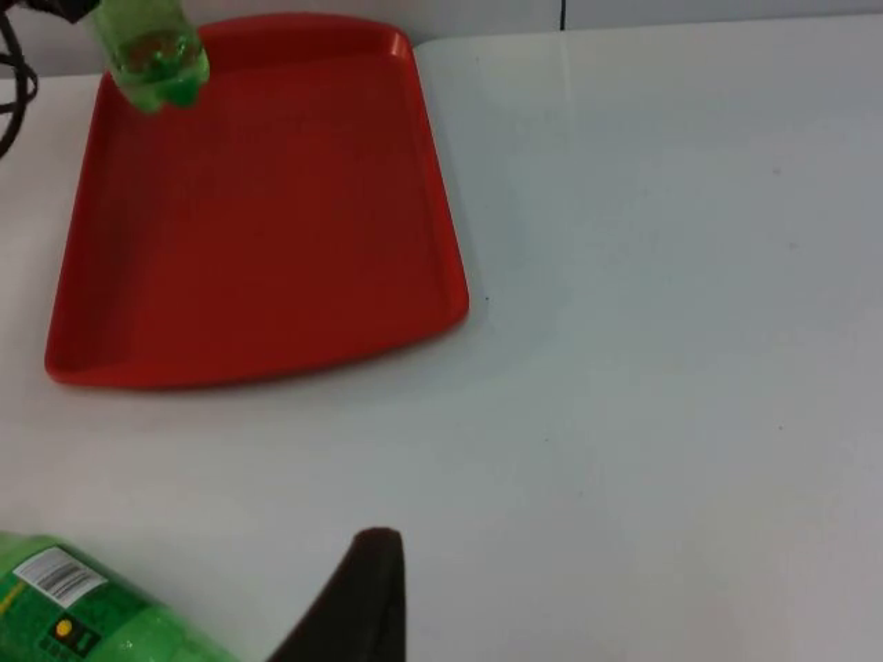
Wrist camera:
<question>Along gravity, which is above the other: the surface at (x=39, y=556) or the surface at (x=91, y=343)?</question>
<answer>The surface at (x=39, y=556)</answer>
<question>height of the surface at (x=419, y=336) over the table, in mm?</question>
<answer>Roughly 19 mm</answer>
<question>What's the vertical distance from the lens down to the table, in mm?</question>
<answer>Roughly 385 mm</answer>
